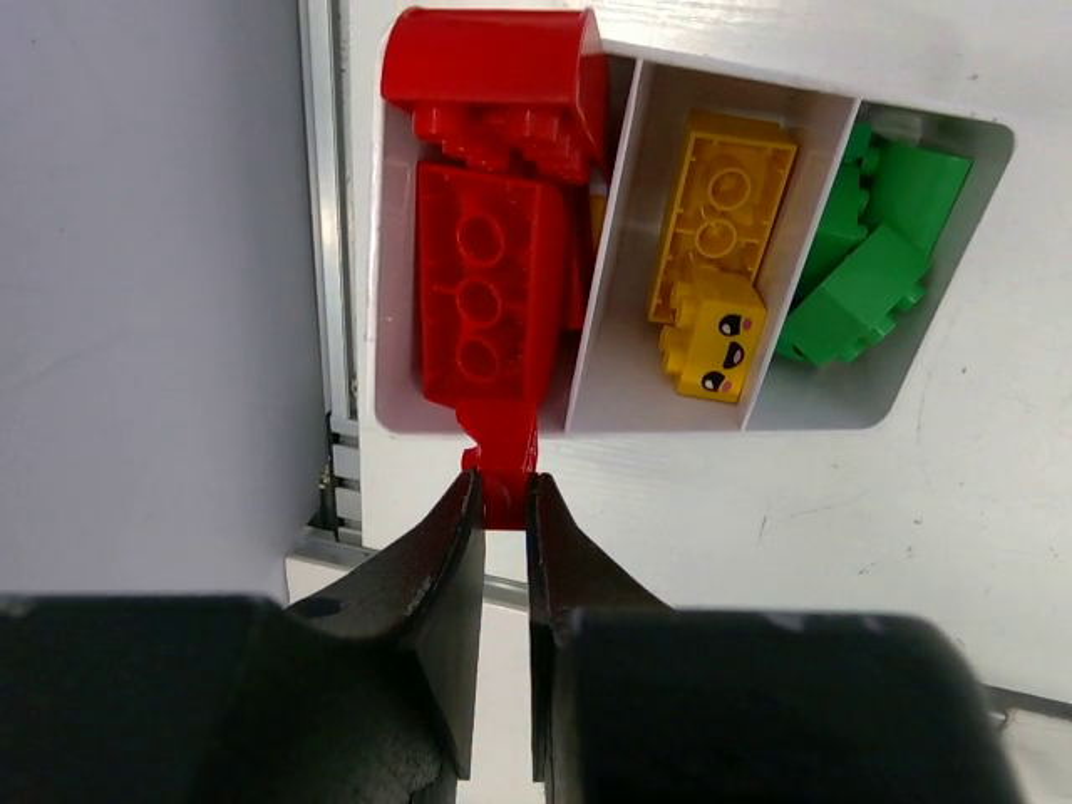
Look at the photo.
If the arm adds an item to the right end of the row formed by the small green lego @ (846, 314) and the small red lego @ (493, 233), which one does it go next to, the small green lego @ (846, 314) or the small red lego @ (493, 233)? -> The small green lego.
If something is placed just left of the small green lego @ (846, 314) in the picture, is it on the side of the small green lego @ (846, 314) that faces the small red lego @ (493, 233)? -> Yes.
